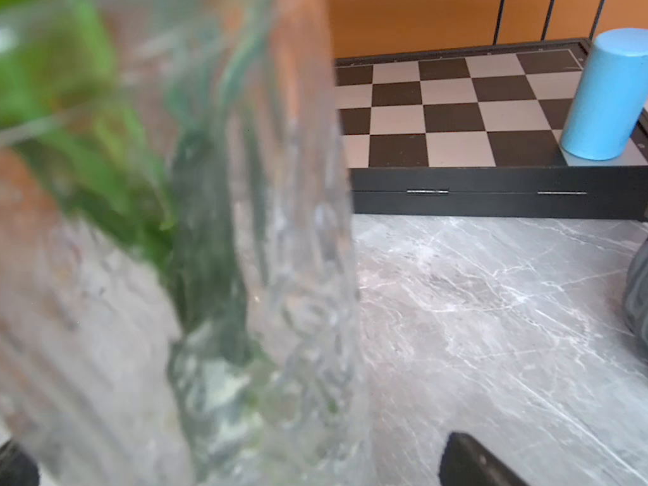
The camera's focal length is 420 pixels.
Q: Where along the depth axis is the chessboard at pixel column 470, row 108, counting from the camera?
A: 315 mm
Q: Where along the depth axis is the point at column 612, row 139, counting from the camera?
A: 260 mm
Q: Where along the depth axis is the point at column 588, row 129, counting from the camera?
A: 260 mm
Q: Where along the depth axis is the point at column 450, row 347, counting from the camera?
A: 235 mm
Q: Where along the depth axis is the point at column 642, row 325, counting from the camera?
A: 213 mm
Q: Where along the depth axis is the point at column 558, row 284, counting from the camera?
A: 259 mm
